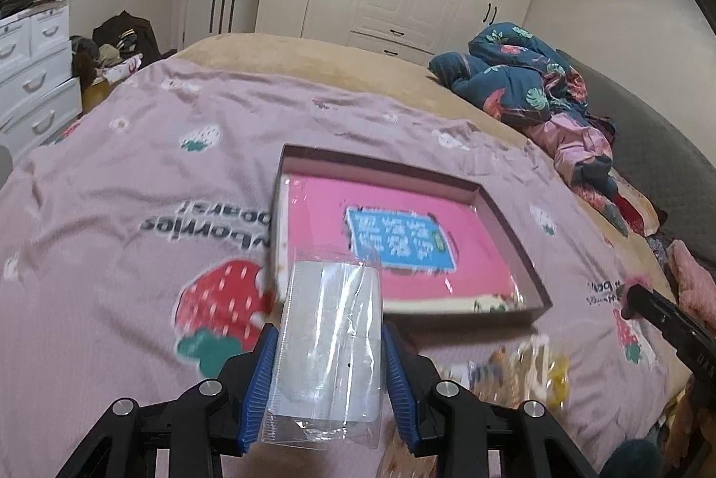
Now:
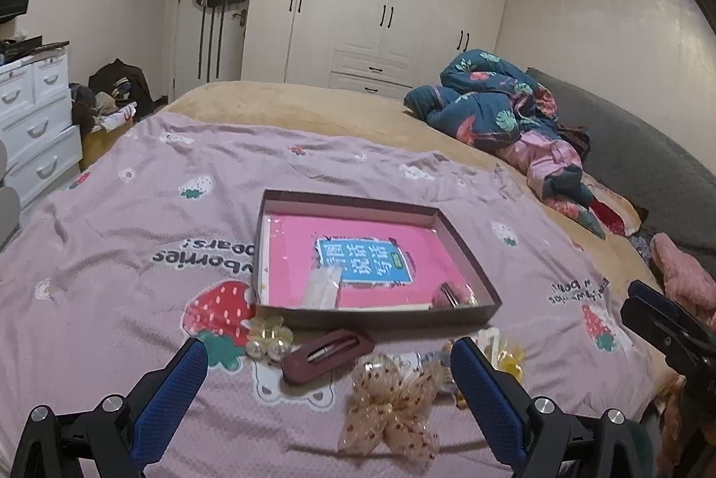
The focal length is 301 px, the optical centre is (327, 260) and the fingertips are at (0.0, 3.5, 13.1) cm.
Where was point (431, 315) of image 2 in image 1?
[479, 317]
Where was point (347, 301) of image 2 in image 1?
[385, 292]
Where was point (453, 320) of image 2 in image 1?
[500, 322]
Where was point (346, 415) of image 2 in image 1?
[387, 448]
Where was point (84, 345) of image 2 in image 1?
[55, 341]
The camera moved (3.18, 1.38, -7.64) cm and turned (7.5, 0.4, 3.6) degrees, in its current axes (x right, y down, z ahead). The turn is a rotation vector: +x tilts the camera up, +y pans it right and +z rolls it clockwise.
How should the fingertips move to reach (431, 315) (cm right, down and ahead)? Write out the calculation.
Same point in image 1: (479, 317)
Lens distortion: too large to triangulate
Depth by eye ≈ 31.5 cm
Right of the camera ≈ 11.6 cm
Down from the camera ≈ 6.1 cm
Offset = (right, down, depth) − fingertips = (11.6, 6.1, 31.5) − (0.0, 3.5, 13.1) = (11.6, 2.6, 18.4) cm
Between the fingers? no
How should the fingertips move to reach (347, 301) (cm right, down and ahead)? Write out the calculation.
Same point in image 1: (385, 292)
Lens distortion: small
Without the rotation = (385, 292) rotated by (-7.5, -0.4, -3.6) degrees = (387, 329)
Disparity in x = 387 − 347 = 40 px
Pixels from centre = 387 − 327 = 60 px
Depth = (focal length × move right − pixels from centre × move ahead) ÷ disparity = (301 × 3.18 − 60 × (-7.64)) ÷ 40 = (957.18 − (-458.4)) ÷ 40 = 1415.58 ÷ 40 = 35.4 cm
Right of the camera ≈ 2.4 cm
Down from the camera ≈ 5.0 cm
Offset = (right, down, depth) − fingertips = (2.4, 5.0, 35.4) − (0.0, 3.5, 13.1) = (2.4, 1.5, 22.3) cm
Between the fingers? no
